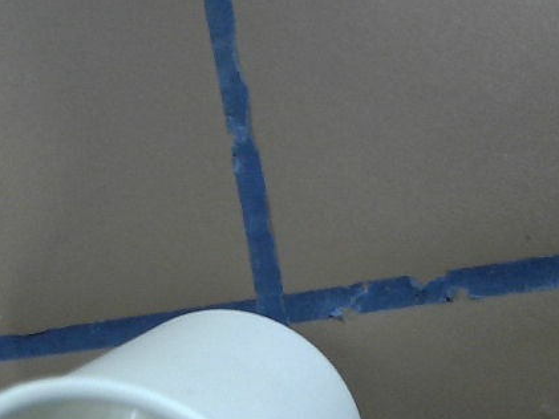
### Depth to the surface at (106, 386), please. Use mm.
135

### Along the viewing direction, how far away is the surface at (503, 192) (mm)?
184

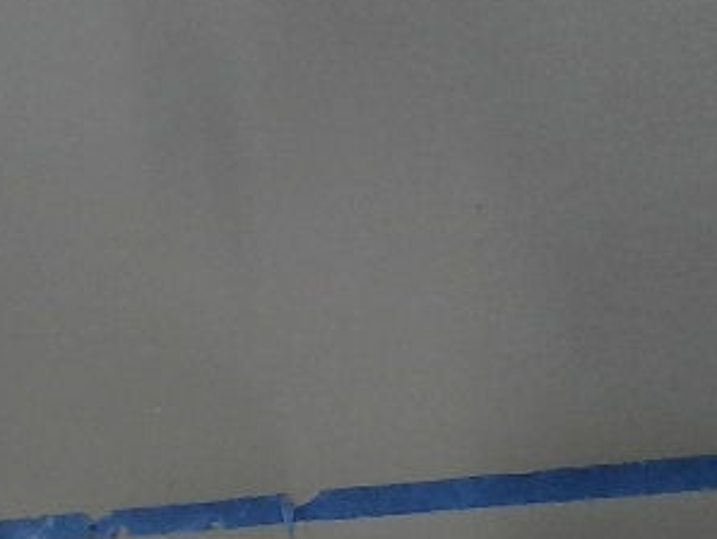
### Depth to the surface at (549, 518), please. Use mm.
324

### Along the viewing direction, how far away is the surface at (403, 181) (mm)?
343

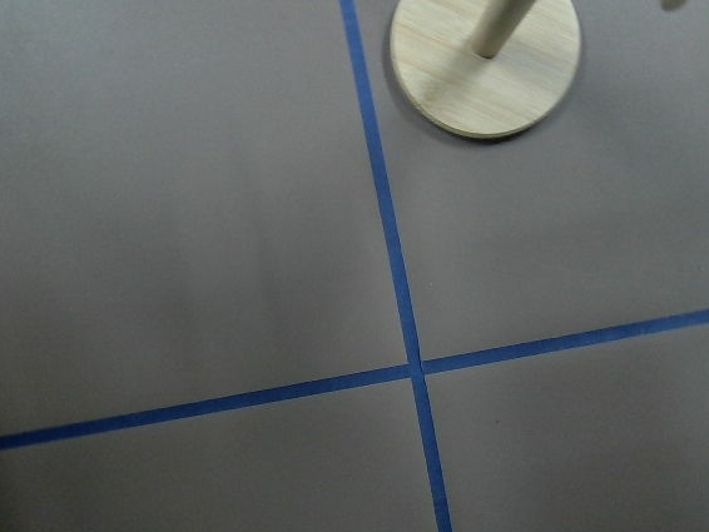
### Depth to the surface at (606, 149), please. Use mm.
402

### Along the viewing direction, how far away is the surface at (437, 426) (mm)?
405

